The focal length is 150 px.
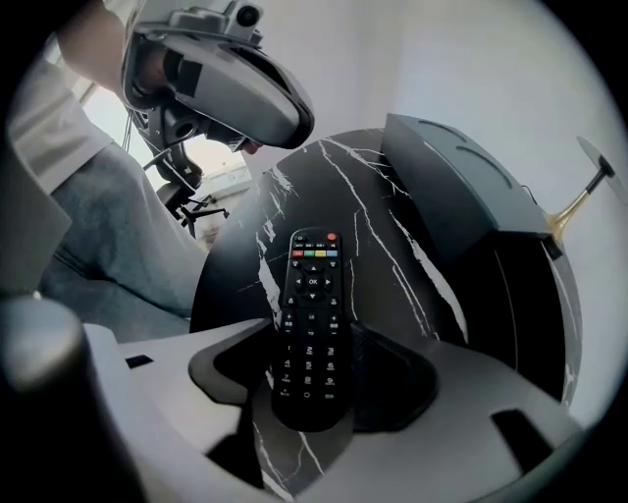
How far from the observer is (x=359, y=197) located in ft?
0.560

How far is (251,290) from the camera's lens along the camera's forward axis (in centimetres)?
12.7

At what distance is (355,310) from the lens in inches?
4.34

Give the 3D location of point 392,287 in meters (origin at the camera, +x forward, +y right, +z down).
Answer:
(0.116, 0.066, 0.032)

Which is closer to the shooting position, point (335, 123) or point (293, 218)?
point (293, 218)

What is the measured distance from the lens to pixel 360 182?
0.611ft

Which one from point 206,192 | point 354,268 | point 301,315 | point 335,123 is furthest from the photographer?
point 206,192

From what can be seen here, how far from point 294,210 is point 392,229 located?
0.361 ft

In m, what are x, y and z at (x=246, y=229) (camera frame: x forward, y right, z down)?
(0.164, -0.080, -0.024)

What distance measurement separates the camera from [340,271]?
122 millimetres

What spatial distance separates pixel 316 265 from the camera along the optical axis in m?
0.117

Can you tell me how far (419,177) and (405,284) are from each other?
0.401 feet

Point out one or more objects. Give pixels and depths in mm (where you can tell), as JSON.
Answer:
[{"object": "container", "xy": [456, 188]}, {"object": "remote control", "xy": [309, 325], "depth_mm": 104}, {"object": "table", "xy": [412, 296], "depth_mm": 109}]

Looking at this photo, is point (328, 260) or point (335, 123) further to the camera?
point (335, 123)

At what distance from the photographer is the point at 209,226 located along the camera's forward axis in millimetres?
1144

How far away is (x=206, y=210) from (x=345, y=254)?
1.370m

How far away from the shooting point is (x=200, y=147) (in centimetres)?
110.4

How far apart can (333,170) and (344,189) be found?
48 millimetres
